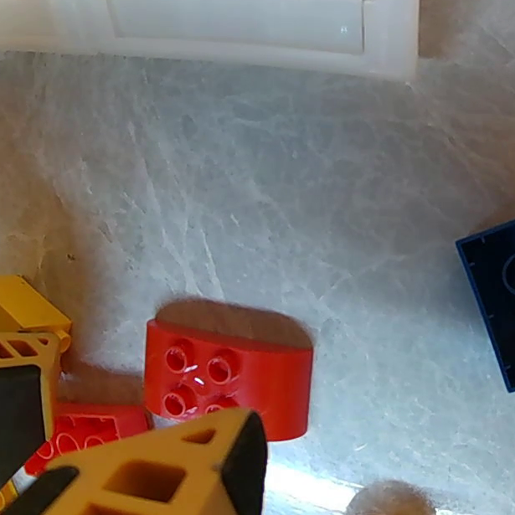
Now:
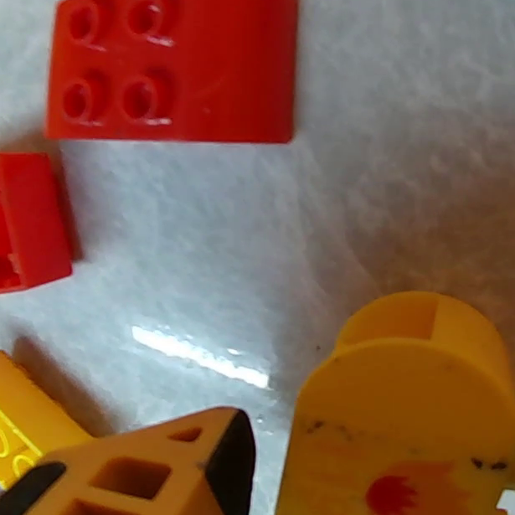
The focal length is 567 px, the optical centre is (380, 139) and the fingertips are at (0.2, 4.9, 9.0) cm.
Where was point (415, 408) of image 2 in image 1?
out of view
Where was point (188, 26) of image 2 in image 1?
[246, 379]
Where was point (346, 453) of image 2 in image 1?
out of view
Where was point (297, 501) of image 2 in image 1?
out of view
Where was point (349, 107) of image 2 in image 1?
[343, 419]
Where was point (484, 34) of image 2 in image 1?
[428, 388]
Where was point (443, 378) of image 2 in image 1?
out of view
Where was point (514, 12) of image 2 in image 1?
[448, 375]
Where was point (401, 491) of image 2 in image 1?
out of view
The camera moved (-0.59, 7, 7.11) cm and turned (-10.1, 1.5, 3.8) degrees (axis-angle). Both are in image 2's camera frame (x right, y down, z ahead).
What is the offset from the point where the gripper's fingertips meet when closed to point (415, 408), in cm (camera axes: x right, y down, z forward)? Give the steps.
In image 1: out of view, so can't triangulate
Estimated depth ~ 8.0 cm
Right of the camera ~ 0.5 cm
Down from the camera ~ 4.2 cm
From the fingertips = (right, down, depth) - fingertips = (0.5, 4.2, 8.0) - (0.2, 4.9, 9.0) = (0.3, -0.7, -1.0) cm
Would closing now pinch that exact spot? maybe
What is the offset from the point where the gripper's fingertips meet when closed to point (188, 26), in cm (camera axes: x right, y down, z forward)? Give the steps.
In image 1: (246, 379)
Lens distortion: too large to triangulate
Estimated depth ~ 10.1 cm
Right of the camera ~ -3.6 cm
Down from the camera ~ -2.2 cm
From the fingertips = (right, down, depth) - fingertips = (-3.6, -2.2, 10.1) - (0.2, 4.9, 9.0) = (-3.8, -7.1, 1.1) cm
Would closing now pinch that exact spot? no
